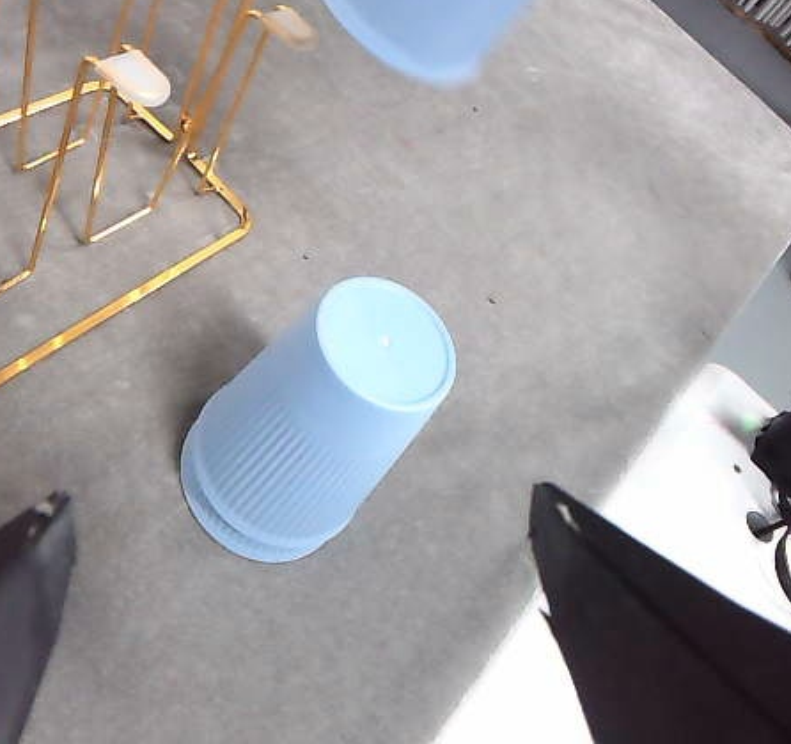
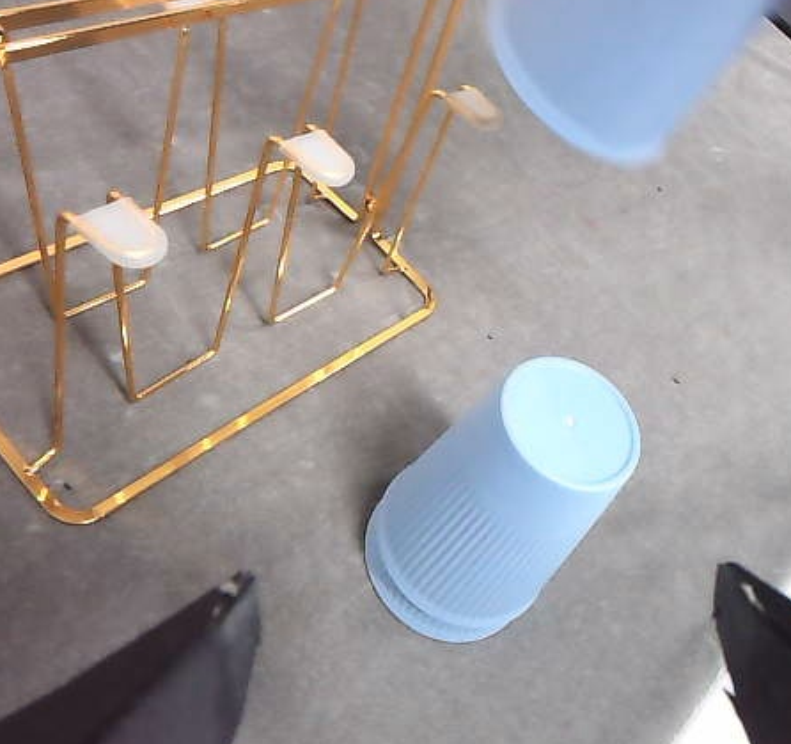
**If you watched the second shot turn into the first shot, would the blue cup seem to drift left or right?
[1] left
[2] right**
[1] left

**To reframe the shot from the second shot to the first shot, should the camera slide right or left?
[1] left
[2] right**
[2] right

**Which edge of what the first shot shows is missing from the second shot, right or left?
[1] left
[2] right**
[2] right

